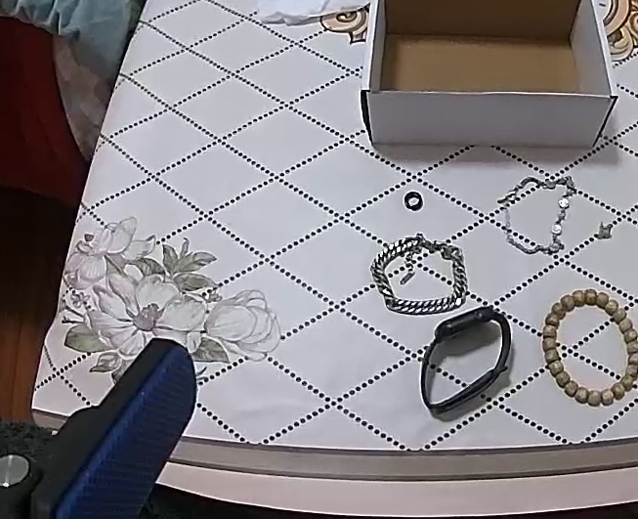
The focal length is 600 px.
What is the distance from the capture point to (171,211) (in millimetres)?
461

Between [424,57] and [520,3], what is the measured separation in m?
0.09

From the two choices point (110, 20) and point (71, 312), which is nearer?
point (71, 312)

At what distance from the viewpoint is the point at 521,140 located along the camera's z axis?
428mm

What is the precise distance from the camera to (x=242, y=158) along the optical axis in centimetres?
46.8

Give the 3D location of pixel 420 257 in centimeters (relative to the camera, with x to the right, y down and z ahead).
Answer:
(7.1, -0.1, 41.7)

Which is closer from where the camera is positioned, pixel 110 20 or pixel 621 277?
pixel 621 277

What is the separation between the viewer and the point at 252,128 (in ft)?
1.56

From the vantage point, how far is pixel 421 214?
428mm

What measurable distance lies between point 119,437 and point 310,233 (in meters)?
0.35

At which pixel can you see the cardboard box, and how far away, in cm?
(489, 63), 46.4 cm

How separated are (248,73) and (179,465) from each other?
1.054 feet

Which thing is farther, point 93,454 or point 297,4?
point 297,4

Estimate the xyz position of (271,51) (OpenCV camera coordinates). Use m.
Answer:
(-0.046, -0.181, 0.505)

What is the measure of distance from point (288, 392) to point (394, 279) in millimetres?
107

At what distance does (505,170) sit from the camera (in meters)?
0.43

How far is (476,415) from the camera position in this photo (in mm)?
372

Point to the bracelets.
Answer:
(591, 353)

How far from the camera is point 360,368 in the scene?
396 mm

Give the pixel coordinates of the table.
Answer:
(239, 131)
